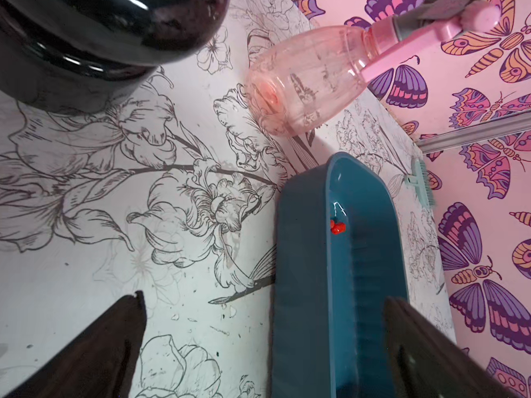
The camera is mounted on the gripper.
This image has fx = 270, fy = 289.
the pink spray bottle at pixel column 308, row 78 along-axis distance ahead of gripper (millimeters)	169
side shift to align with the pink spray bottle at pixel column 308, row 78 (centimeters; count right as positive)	4
